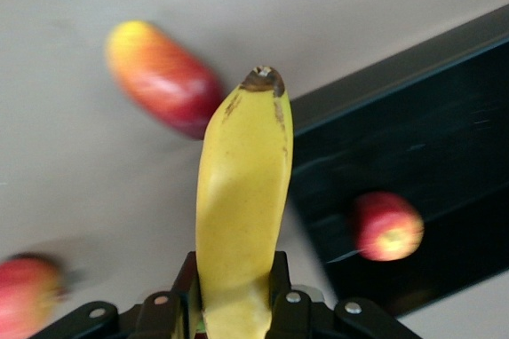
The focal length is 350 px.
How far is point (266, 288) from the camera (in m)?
0.14
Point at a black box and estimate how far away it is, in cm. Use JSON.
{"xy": [469, 49], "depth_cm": 27.0}
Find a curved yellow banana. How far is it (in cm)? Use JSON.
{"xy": [238, 208], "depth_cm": 12.7}
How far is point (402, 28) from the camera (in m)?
0.34
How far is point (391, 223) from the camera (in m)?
0.35
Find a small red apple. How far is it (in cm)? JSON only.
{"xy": [386, 227], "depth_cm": 35.5}
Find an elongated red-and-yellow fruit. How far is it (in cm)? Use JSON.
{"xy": [163, 78], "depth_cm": 27.8}
